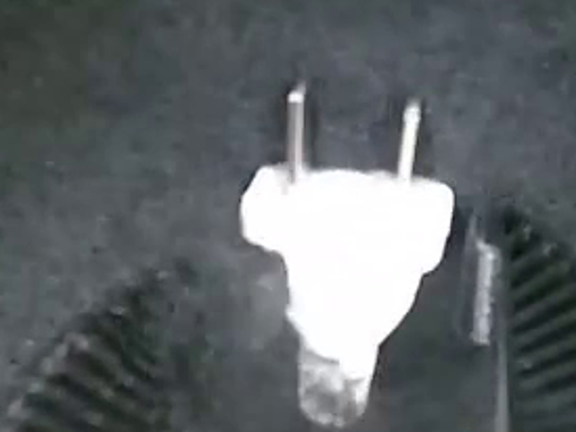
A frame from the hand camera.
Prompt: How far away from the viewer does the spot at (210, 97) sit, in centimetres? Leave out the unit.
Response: 11.1

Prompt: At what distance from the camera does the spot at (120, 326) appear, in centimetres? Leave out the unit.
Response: 10.7

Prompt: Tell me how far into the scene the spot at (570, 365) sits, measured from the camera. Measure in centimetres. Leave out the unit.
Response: 9.9

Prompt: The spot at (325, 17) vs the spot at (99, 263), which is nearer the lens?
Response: spot at (325, 17)

